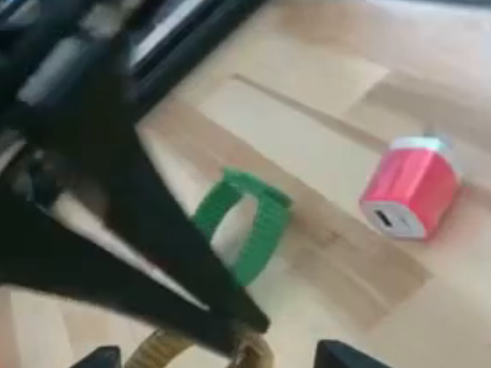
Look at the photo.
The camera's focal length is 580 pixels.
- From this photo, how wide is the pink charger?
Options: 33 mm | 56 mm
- 33 mm
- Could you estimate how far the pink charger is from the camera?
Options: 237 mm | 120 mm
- 237 mm
